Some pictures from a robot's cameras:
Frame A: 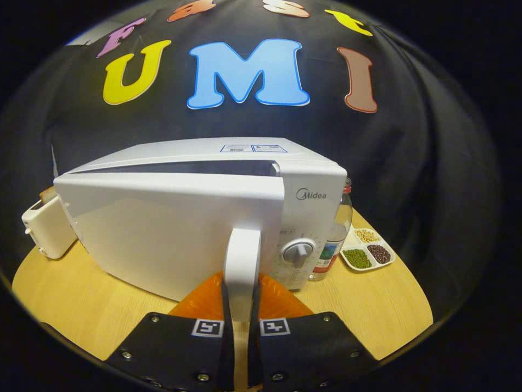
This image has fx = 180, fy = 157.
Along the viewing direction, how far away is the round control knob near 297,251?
Seen from the camera, the round control knob near 297,251 lies at a depth of 0.191 metres.
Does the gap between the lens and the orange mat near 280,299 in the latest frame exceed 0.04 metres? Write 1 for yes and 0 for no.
1
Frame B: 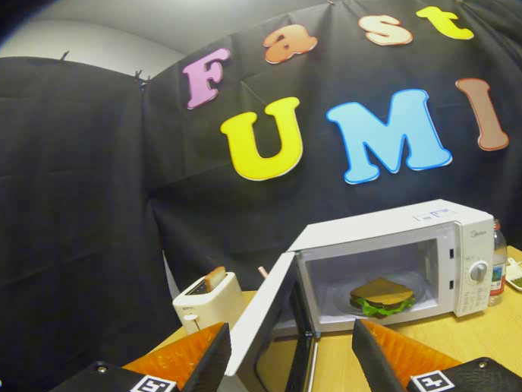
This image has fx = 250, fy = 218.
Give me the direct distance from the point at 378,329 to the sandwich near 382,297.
A straight line from the point at 378,329 to the sandwich near 382,297 would be 0.384 metres long.
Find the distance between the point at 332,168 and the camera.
The point at 332,168 lies at roughly 0.774 metres from the camera.
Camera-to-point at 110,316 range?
The distance from the camera to the point at 110,316 is 0.717 metres.
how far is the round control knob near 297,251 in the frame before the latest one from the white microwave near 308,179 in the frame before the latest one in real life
Measured point to point, the white microwave near 308,179 in the frame before the latest one and the round control knob near 297,251 in the frame before the latest one are 0.095 metres apart.
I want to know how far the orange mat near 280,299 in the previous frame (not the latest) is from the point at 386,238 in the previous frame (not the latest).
The direct distance between the orange mat near 280,299 in the previous frame (not the latest) and the point at 386,238 in the previous frame (not the latest) works out to 0.747 metres.
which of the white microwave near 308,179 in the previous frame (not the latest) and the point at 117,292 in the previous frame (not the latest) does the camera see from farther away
Between the white microwave near 308,179 in the previous frame (not the latest) and the point at 117,292 in the previous frame (not the latest), the one lying at greater depth is the point at 117,292 in the previous frame (not the latest).
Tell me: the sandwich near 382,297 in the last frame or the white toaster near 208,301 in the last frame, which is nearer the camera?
The nearer to the camera, of the sandwich near 382,297 in the last frame and the white toaster near 208,301 in the last frame, is the sandwich.
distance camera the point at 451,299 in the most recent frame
Looking through the camera, the point at 451,299 in the most recent frame is about 0.343 metres away.
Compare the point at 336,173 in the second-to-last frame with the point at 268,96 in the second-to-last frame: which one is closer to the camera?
In the comparison between the point at 336,173 in the second-to-last frame and the point at 268,96 in the second-to-last frame, the closer to the camera is the point at 336,173 in the second-to-last frame.
